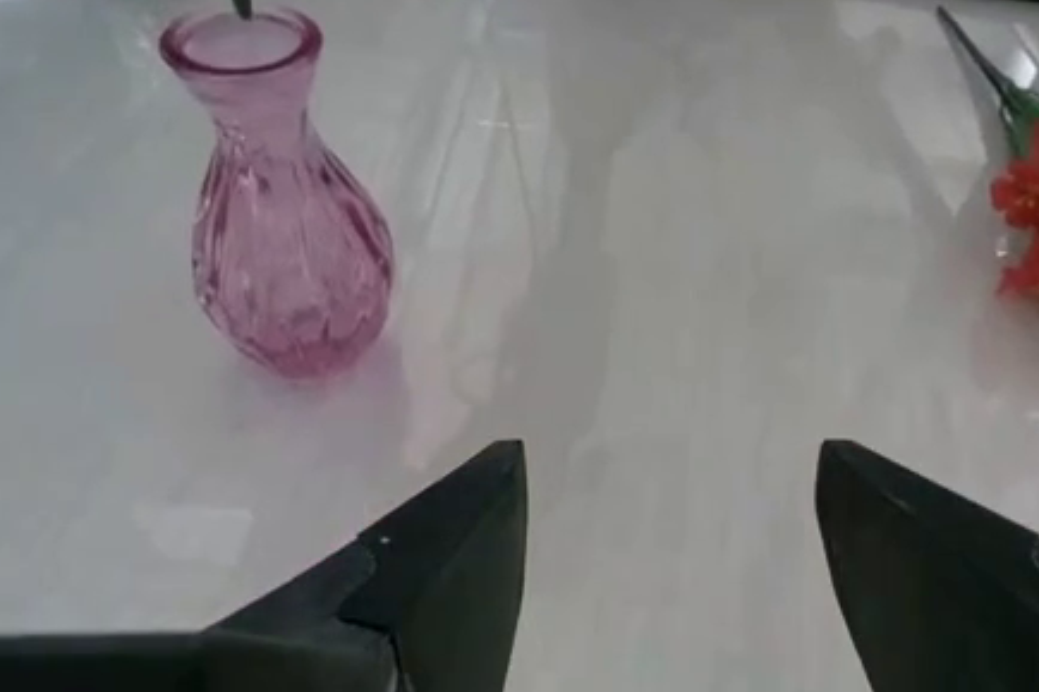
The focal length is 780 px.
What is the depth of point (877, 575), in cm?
8.7
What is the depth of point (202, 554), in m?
0.217
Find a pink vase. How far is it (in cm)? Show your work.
Pixel: (293, 238)
Opposite edges: (257, 14), (309, 377)
Span in pixels = √((309 - 257)² + (377 - 14)²) = 367 px
Physical span ≈ 11.0 cm
Distance from the camera = focal length × physical span / span in pixels = 780 × 11.0 / 367 = 23.4 cm
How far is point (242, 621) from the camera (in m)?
0.060
